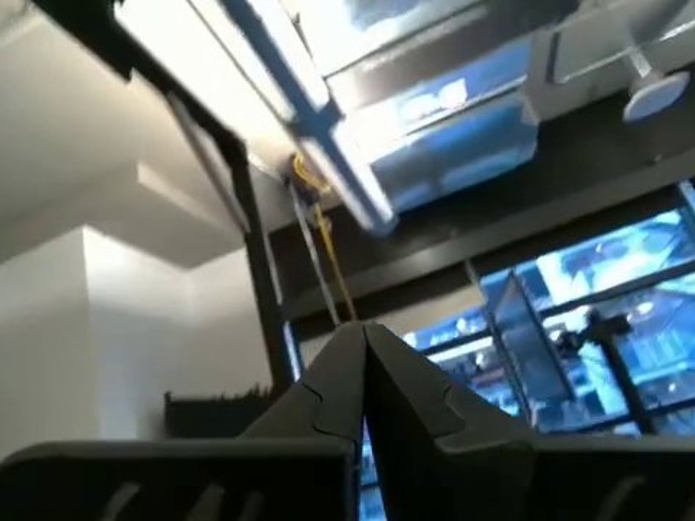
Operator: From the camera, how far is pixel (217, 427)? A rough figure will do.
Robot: Estimated at 370 centimetres.
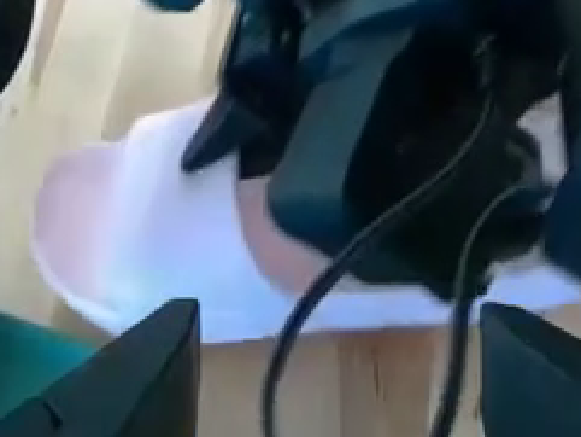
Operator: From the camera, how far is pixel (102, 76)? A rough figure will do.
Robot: Estimated at 43 centimetres.
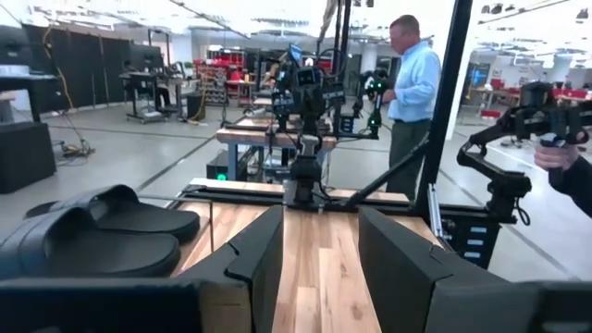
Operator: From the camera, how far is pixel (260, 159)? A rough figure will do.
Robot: Estimated at 285 centimetres.
